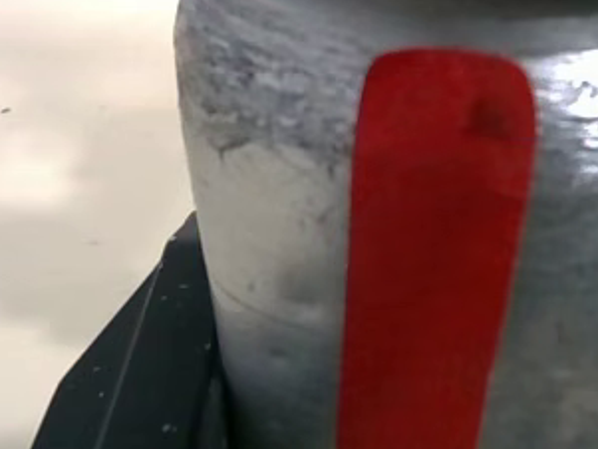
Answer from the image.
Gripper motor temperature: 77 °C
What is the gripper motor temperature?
77 °C
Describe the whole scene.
A scuffed, silvery-grey object with a rounded surface fills much of the close-up view, with a bright red strip running down it. A black angular part sits at the lower left. Behind them is a pale, slightly shiny surface with a few small dark specks.
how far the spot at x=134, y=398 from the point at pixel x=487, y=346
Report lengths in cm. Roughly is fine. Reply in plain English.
A straight line from the spot at x=134, y=398 to the point at pixel x=487, y=346 would be 3 centimeters long.
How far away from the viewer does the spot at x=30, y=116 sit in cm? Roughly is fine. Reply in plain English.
The photo places the spot at x=30, y=116 at a depth of 42 centimeters.
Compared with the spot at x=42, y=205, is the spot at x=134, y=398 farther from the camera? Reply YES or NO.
NO.
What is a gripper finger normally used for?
It is normally used for grasping and holding objects.
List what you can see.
There is a worn silvery-grey object with a red strip, a black angular part and a pale, glossy surface.
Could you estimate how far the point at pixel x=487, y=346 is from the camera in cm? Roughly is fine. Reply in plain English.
From the lens, the point at pixel x=487, y=346 is about 5 centimeters away.
